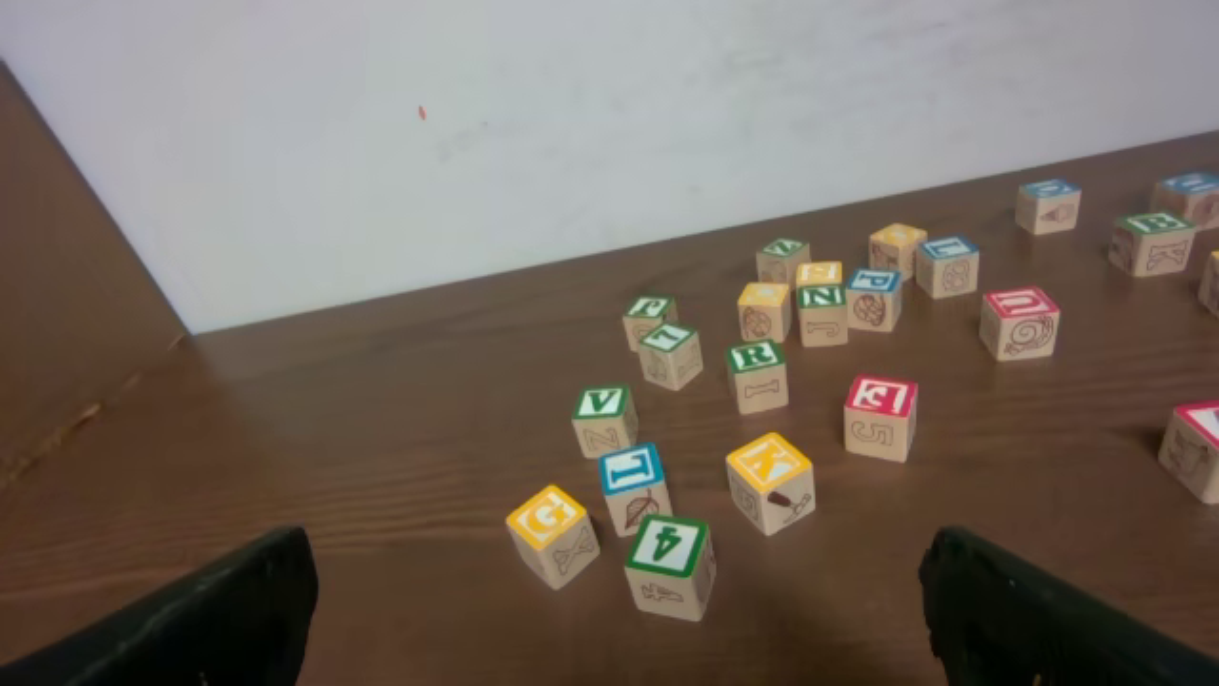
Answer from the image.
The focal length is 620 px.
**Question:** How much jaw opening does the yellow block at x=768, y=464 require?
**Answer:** Looks like 3 cm.

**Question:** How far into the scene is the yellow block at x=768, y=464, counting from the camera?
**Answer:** That's 29 cm.

